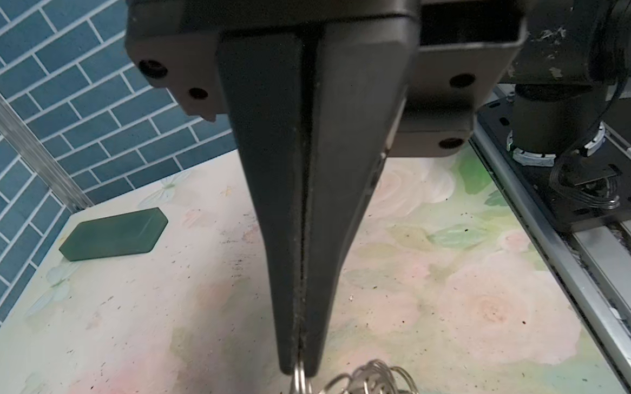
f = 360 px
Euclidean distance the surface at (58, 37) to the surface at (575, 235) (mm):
724
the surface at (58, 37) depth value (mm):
582
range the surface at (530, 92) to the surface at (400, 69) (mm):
309
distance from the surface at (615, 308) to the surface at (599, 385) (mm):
62
